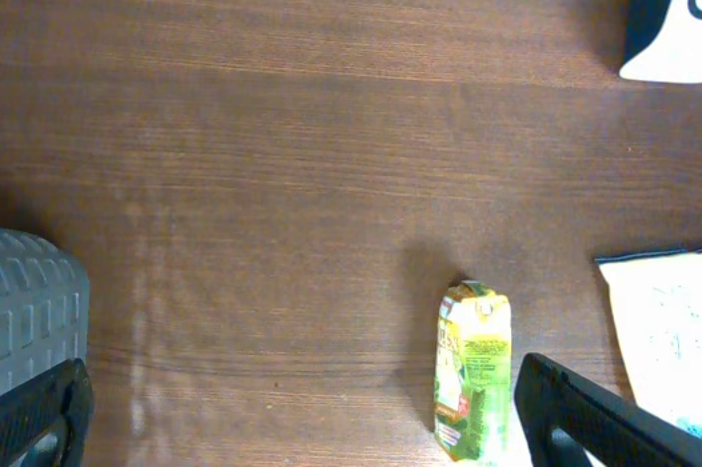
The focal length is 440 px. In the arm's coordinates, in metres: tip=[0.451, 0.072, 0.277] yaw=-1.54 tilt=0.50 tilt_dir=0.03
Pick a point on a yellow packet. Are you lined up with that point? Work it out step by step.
Yellow packet: pixel (473, 354)
Spot straight below the gripper: (305, 281)
Offset right in the picture: about 0.127 m
Offset up in the picture: about -0.049 m
Picture right, in the arm's axes = (cos(yaw), sin(yaw)) = (cos(-1.54), sin(-1.54)) = (0.031, -1.000)
Picture up, in the arm's axes = (-sin(yaw), cos(yaw)) = (1.000, 0.031)
Move = offset right * picture right + offset up * picture up = 0.127 * (0.031, -1.000) + (-0.049) * (1.000, 0.031) = (-0.045, -0.129) m
Target = tip + move = (0.451, 0.072) + (-0.045, -0.129) = (0.406, -0.057) m
Length of the move = sqrt((-0.045)^2 + (-0.129)^2) = 0.137 m
Lined up (within 0.02 m)? 0.137 >= 0.02, so no
